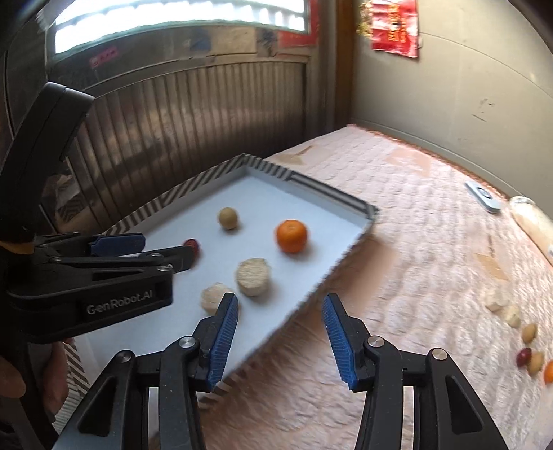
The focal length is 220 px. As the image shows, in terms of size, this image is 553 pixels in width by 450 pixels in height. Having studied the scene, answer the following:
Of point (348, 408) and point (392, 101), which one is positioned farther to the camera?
point (392, 101)

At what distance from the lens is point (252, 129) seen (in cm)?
50.7

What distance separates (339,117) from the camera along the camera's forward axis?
714 millimetres

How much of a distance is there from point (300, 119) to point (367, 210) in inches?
19.67

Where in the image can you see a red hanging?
[396, 30]

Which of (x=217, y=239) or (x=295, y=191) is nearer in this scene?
(x=217, y=239)

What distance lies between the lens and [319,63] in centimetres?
55.8

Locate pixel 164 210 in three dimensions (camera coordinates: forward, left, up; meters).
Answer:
(0.270, 0.150, 0.022)

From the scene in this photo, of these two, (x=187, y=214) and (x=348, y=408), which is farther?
(x=187, y=214)

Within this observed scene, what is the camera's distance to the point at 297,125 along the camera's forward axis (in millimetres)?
627

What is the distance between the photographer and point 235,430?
10.3cm

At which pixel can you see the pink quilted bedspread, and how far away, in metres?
[401, 239], 0.240 metres

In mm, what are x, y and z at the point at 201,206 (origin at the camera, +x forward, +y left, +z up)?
(296, 104, 27)

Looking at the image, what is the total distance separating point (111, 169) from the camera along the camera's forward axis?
11.32 inches

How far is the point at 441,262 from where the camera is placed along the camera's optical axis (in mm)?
210

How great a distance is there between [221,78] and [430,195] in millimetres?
456

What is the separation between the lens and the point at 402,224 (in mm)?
262

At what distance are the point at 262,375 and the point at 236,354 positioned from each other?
0.026 metres

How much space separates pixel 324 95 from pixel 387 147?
0.318 meters
